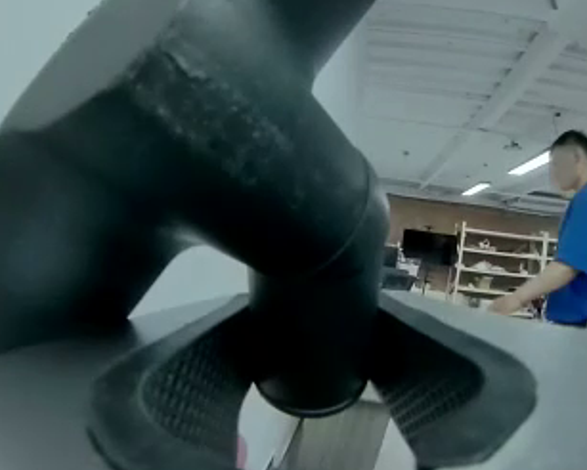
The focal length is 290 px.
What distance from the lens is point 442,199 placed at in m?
5.11

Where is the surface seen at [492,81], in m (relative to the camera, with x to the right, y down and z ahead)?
(1.671, -1.198, 1.848)

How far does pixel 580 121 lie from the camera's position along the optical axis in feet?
6.48

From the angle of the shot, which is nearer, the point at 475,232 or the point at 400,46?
the point at 400,46

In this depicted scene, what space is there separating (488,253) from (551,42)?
15.062 ft

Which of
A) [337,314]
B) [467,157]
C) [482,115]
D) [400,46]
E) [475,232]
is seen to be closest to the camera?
[337,314]

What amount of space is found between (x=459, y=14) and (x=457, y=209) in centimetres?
440.8

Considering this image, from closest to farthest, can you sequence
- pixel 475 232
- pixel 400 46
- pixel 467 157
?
pixel 400 46
pixel 467 157
pixel 475 232

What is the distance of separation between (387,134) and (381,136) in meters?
0.14

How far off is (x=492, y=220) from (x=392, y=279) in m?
3.00

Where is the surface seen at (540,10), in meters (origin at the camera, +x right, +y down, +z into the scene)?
(1.266, -1.053, 0.867)

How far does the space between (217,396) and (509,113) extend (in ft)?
10.79

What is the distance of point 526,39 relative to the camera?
1271 mm

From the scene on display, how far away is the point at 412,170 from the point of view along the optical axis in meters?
4.97

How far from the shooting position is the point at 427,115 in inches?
108.67

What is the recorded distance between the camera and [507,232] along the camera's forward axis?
15.686 ft

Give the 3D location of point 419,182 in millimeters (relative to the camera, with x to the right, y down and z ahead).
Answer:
(2425, -936, 5191)

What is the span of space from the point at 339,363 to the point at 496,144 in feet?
12.36

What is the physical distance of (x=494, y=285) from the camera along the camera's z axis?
4912mm

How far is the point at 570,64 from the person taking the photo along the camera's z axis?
1.32 meters

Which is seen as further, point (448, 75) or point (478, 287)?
point (478, 287)

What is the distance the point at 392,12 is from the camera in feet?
4.70

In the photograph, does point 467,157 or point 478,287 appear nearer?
point 467,157
